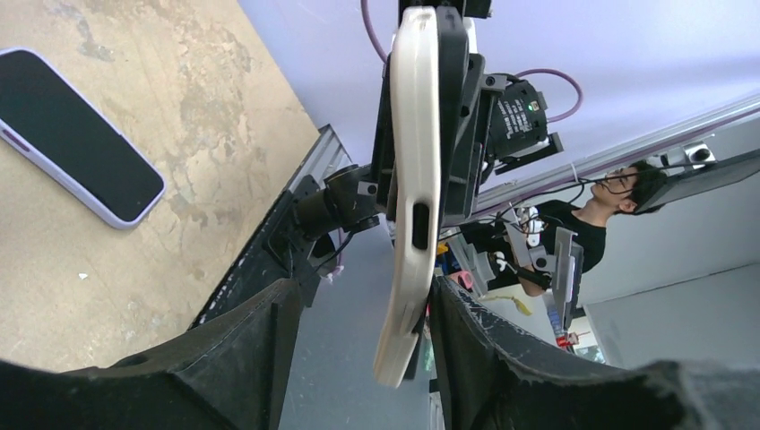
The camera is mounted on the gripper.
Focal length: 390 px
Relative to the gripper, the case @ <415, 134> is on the right.
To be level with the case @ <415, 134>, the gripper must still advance 7 mm.
